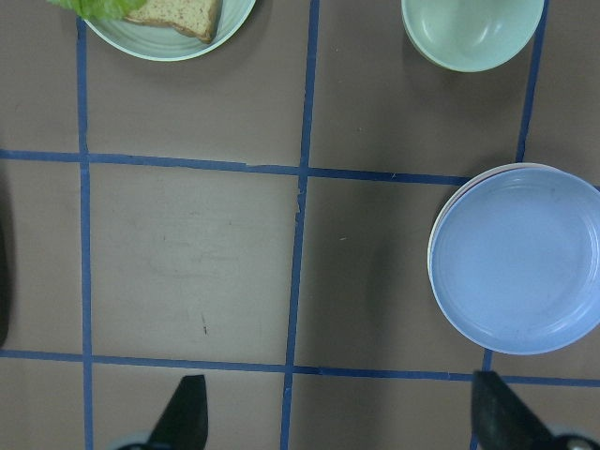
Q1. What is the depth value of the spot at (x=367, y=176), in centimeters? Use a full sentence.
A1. From the viewpoint of this photo, the spot at (x=367, y=176) is 49.4 centimeters away.

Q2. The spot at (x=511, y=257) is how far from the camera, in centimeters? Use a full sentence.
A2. From the viewpoint of this photo, the spot at (x=511, y=257) is 50.7 centimeters away.

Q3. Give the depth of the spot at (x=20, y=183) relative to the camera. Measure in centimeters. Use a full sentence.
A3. Seen from the camera, the spot at (x=20, y=183) lies at a depth of 48.8 centimeters.

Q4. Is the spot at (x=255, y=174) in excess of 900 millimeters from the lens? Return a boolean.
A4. false

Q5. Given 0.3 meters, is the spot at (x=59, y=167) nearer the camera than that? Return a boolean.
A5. false

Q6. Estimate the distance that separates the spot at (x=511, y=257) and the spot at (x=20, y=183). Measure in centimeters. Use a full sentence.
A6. In the real scene, the spot at (x=511, y=257) and the spot at (x=20, y=183) are separated by 57.0 centimeters, point to point.

